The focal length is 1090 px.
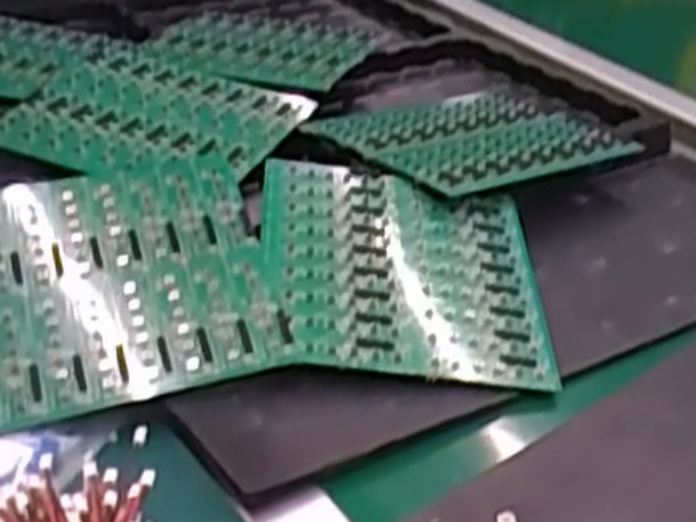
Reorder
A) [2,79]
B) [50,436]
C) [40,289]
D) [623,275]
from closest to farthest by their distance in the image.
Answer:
[50,436] < [40,289] < [623,275] < [2,79]

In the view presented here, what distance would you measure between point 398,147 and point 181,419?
311 mm

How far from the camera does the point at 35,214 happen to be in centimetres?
64.7

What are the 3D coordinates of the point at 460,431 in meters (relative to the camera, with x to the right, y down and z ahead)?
(0.060, 0.091, 0.579)

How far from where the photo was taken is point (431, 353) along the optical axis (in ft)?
2.01

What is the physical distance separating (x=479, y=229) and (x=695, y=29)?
1082mm

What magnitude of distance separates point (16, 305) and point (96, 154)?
0.698 feet

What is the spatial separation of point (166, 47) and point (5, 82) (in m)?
0.14

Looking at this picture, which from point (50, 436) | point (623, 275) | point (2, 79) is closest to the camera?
point (50, 436)

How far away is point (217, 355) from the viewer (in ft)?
1.91

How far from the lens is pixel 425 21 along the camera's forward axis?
1088 millimetres

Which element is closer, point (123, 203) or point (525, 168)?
point (123, 203)

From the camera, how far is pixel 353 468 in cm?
55.4

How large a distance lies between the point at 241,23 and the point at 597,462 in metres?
0.64

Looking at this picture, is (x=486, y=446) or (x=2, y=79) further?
(x=2, y=79)

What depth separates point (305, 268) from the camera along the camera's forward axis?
651mm

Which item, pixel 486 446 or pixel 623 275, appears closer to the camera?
pixel 486 446

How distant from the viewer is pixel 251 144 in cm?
83.0

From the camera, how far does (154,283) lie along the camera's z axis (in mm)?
621

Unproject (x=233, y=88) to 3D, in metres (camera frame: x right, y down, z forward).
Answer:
(-0.093, -0.141, 0.897)

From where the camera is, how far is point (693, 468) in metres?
0.55

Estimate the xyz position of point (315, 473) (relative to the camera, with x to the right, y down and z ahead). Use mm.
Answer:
(-16, 106, 543)

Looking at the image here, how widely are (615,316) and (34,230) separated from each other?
35.3cm
